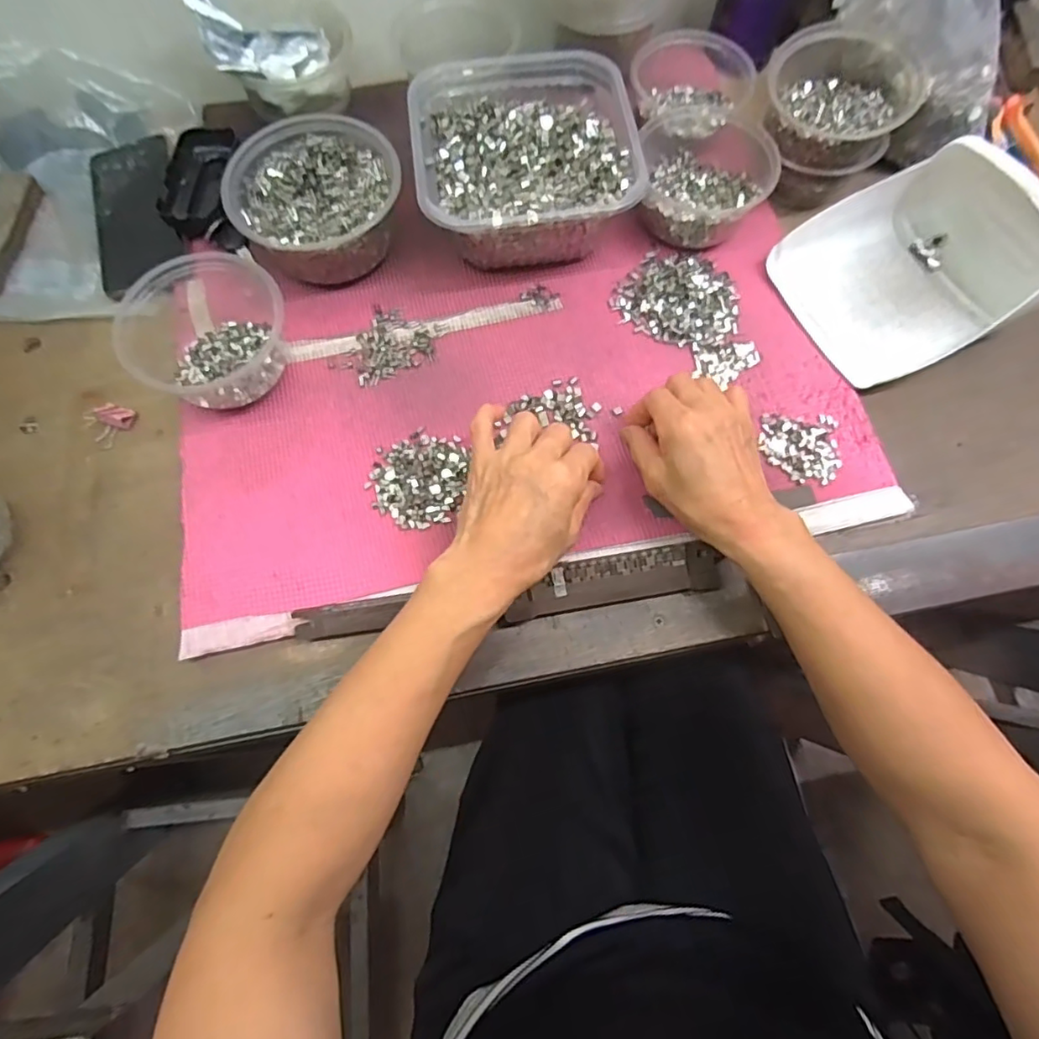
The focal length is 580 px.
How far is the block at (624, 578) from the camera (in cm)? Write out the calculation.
Edges: (506, 612), (719, 574)
Actual size ~ 15.4 cm
Size in the image = sqrt((719 - 506)**2 + (612 - 574)**2) = 216 px
Depth = focal length * actual size / size in the image = 580 * 15.4 / 216 = 41.4 cm
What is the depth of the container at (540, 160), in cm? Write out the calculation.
Edges: (412, 163), (645, 164)
Actual size ~ 19.5 cm
Size in the image = sqrt((645 - 412)**2 + (164 - 163)**2) = 233 px
Depth = focal length * actual size / size in the image = 580 * 19.5 / 233 = 48.5 cm
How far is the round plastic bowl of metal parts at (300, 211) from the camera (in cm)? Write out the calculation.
Edges: (220, 193), (400, 193)
Actual size ~ 15.0 cm
Size in the image = 400 - 220 = 180 px
Depth = focal length * actual size / size in the image = 580 * 15.0 / 180 = 48.3 cm
